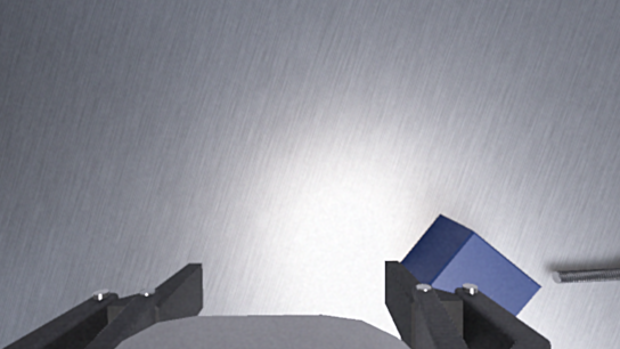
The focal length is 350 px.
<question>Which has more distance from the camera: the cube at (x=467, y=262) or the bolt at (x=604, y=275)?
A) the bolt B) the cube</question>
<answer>A</answer>
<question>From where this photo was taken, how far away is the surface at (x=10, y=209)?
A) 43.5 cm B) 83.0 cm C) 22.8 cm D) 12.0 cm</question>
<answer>C</answer>
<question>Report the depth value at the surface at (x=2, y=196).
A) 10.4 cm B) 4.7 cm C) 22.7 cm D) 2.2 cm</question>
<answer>C</answer>
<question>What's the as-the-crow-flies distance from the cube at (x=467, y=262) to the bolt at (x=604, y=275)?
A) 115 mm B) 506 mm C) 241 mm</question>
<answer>A</answer>
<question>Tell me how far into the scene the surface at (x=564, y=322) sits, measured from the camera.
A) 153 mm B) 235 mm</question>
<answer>B</answer>
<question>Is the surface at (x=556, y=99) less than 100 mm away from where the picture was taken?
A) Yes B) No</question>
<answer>B</answer>
